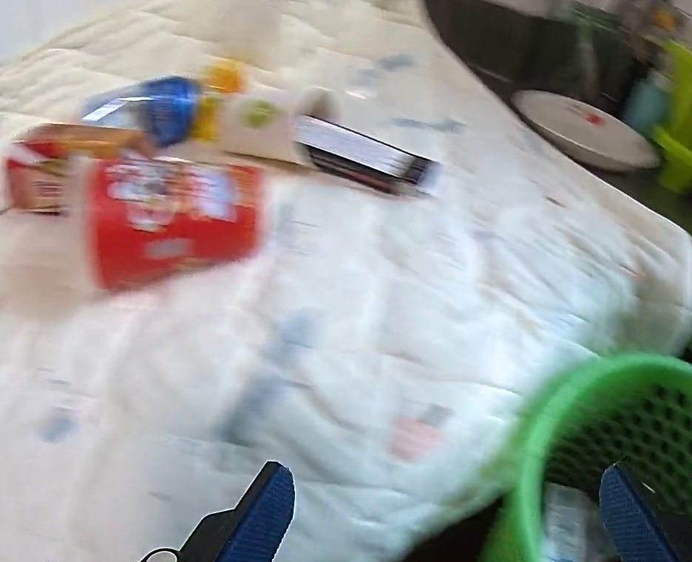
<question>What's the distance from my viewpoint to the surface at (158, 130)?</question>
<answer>37.9 cm</answer>
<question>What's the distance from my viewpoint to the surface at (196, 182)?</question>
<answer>24.8 cm</answer>
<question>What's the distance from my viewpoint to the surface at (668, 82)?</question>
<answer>47.6 cm</answer>
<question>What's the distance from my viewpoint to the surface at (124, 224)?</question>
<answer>22.5 cm</answer>
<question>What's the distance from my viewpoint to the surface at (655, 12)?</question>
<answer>57.8 cm</answer>
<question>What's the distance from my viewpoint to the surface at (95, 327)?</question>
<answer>24.8 cm</answer>
